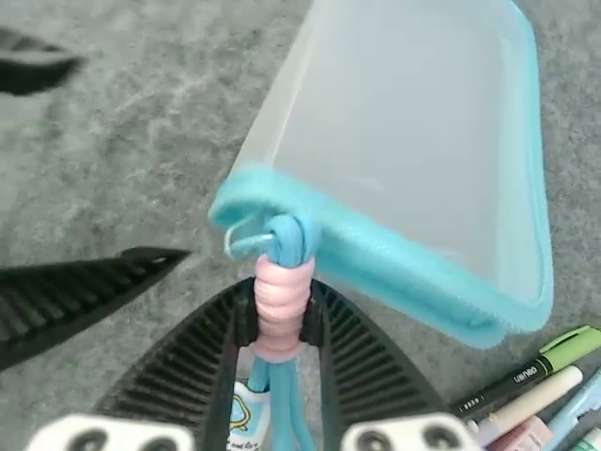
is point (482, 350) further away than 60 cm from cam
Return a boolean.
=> false
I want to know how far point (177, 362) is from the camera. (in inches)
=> 3.6 in
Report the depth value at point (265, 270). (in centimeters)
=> 12.1 cm
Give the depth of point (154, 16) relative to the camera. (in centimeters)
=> 23.9 cm
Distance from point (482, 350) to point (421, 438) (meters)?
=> 0.218 m
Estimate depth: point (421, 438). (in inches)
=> 3.0 in
